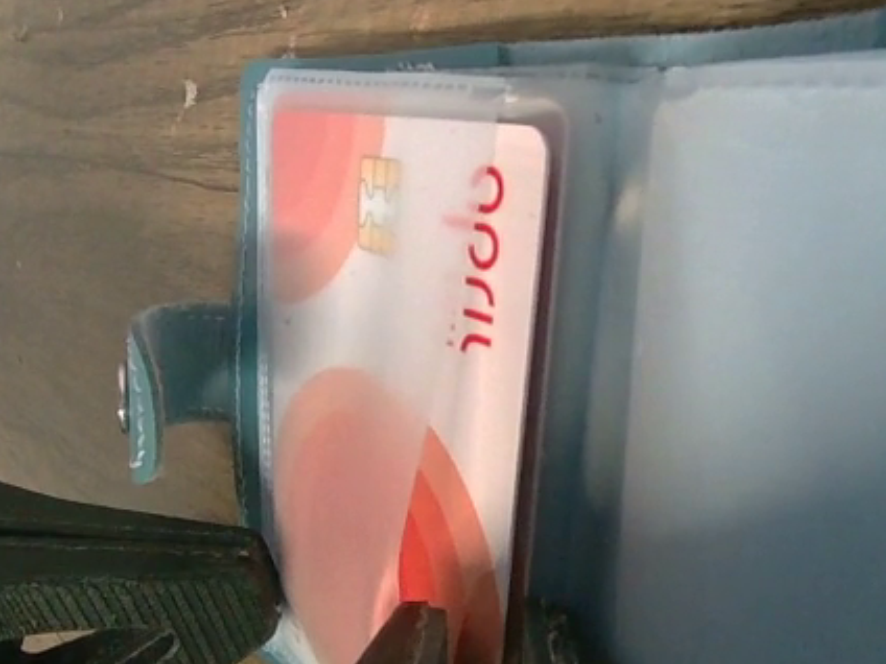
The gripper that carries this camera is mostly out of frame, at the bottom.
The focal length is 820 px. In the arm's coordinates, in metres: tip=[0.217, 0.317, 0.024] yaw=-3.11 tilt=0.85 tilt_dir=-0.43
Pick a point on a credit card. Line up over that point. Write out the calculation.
Credit card: at (402, 362)
Going straight down, the gripper lands at: (483, 653)
Error right in the picture ≈ -0.012 m
Error up in the picture ≈ 0.033 m
Picture right, in the arm's axes = (cos(yaw), sin(yaw)) = (cos(-3.11), sin(-3.11)) = (-1.000, -0.032)
Picture up, in the arm's axes = (-sin(yaw), cos(yaw)) = (0.032, -1.000)
Move = error right * picture right + error up * picture up = -0.012 * (-1.000, -0.032) + 0.033 * (0.032, -1.000) = (0.013, -0.033) m
New position = tip + move = (0.217, 0.317) + (0.013, -0.033) = (0.230, 0.284) m
Distance to move = sqrt(0.013^2 + (-0.033)^2) = 0.035 m
Lined up already (within 0.02 m)? 0.035 >= 0.02, so no
